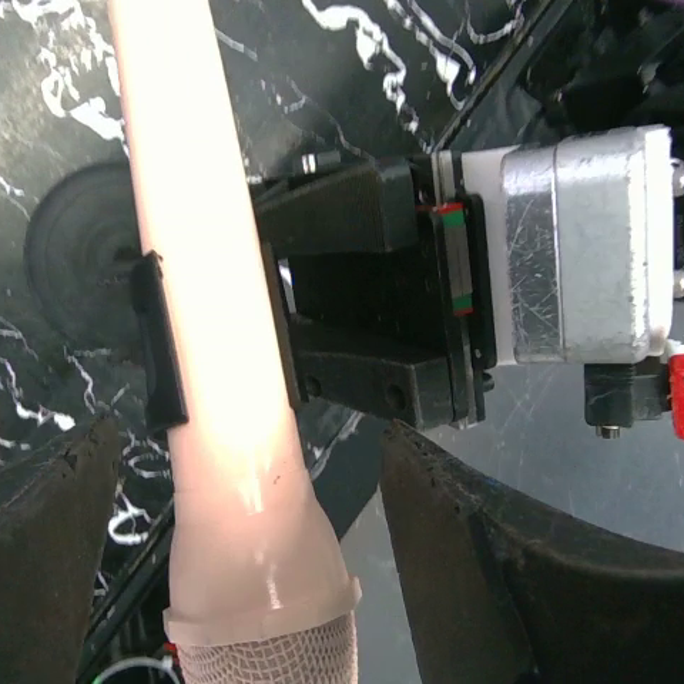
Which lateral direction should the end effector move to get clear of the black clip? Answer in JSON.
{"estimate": "right"}
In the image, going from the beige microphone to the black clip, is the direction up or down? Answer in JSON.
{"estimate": "up"}
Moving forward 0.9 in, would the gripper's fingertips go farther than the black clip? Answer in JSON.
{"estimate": true}
